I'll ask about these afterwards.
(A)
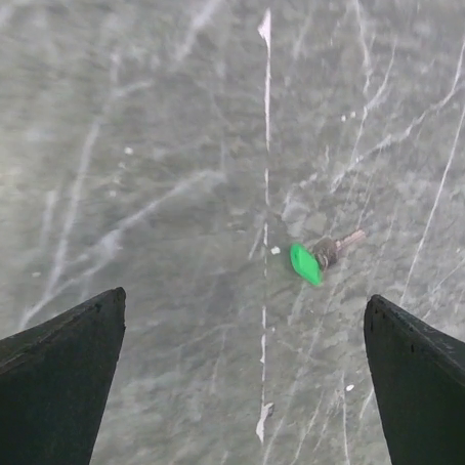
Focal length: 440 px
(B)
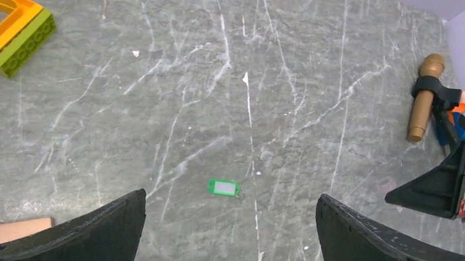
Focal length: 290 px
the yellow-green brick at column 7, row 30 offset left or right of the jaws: Left 27.5 centimeters.
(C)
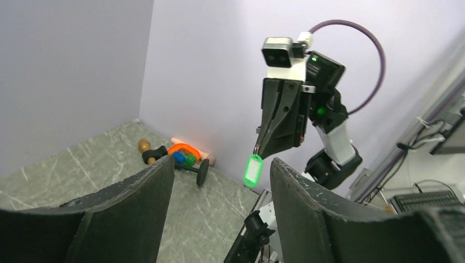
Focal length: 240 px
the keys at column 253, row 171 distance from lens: 31.8 centimeters.
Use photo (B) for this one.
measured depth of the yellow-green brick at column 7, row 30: 34.2 centimeters.
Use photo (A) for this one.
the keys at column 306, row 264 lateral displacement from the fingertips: Right 3.9 centimeters.
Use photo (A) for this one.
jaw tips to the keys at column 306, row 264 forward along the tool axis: 12.2 centimeters.
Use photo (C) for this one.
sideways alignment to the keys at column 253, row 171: Right 3.4 centimeters.
